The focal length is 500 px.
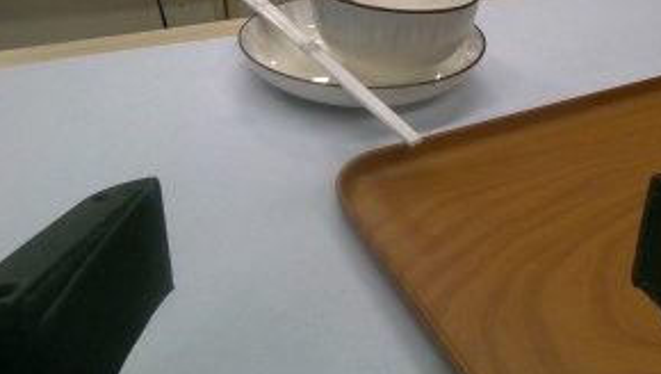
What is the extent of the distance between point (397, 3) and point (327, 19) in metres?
0.090

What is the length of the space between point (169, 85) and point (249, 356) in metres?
0.237

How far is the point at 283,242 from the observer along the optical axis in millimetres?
236

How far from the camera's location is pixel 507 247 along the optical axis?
228 millimetres

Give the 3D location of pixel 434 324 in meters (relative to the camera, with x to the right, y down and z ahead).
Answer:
(0.039, 0.051, 0.186)

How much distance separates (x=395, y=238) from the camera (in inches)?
9.18

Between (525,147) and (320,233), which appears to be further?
(525,147)

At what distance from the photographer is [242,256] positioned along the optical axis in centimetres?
23.0

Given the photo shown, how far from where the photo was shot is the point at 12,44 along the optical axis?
4.436 feet

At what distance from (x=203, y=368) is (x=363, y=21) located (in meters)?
0.208

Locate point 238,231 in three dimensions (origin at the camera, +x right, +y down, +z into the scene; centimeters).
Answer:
(-4.4, 2.1, 24.3)

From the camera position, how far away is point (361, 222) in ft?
0.748

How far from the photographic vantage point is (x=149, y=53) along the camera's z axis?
40.4 cm

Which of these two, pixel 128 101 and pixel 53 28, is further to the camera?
pixel 53 28

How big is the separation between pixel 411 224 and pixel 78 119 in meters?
0.228

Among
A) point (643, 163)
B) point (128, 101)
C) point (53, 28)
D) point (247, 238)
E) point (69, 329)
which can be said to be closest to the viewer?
point (69, 329)

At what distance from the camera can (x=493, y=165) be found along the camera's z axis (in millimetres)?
278

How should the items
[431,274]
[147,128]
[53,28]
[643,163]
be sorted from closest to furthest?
[431,274] < [643,163] < [147,128] < [53,28]

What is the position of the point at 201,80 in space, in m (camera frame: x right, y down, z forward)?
(-0.095, -0.079, 0.367)

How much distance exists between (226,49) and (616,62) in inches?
12.91

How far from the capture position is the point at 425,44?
302mm

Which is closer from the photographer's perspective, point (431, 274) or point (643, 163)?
point (431, 274)

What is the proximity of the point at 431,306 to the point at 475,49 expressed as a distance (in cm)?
21.3
